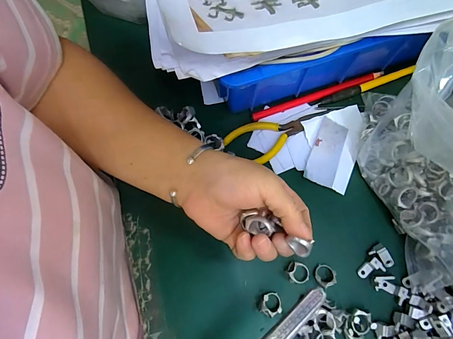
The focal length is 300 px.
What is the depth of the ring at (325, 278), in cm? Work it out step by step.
Edge pixels: (325, 264), (325, 289)
Physical size across the line of sight: about 2.5 cm
Size in pixels = 289 - 264 = 25 px
Depth = focal length * physical size / size in pixels = 300 * 2.5 / 25 = 30.0 cm
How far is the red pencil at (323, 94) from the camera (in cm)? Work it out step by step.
Edge pixels: (252, 117), (382, 72)
Physical size across the line of sight: about 15.8 cm
Size in pixels = sqrt((382 - 252)^2 + (117 - 72)^2) = 138 px
Depth = focal length * physical size / size in pixels = 300 * 15.8 / 138 = 34.3 cm
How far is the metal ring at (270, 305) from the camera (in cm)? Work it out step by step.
Edge pixels: (270, 292), (270, 318)
Physical size across the line of sight: about 2.6 cm
Size in pixels = 318 - 292 = 26 px
Depth = focal length * physical size / size in pixels = 300 * 2.6 / 26 = 30.0 cm
